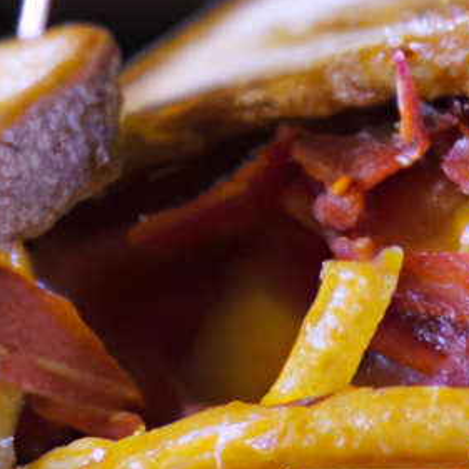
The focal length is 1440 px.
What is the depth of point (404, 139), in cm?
21.0
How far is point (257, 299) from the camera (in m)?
0.232
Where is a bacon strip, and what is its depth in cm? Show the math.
Pixel: (361, 157)
Endpoints: (314, 204), (418, 102)
Size in the image = √((418 - 314)² + (204 - 102)²) = 146 px
True size ≈ 2.2 cm
Distance = focal length × true size / size in the image = 1440 × 2.2 / 146 = 21.7 cm
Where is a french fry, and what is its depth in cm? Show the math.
Pixel: (337, 327)
Endpoints: (277, 404), (393, 247)
Size in the image = √((393 - 277)² + (404 - 247)²) = 195 px
True size ≈ 2.5 cm
Distance = focal length × true size / size in the image = 1440 × 2.5 / 195 = 18.5 cm
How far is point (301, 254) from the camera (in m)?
0.232
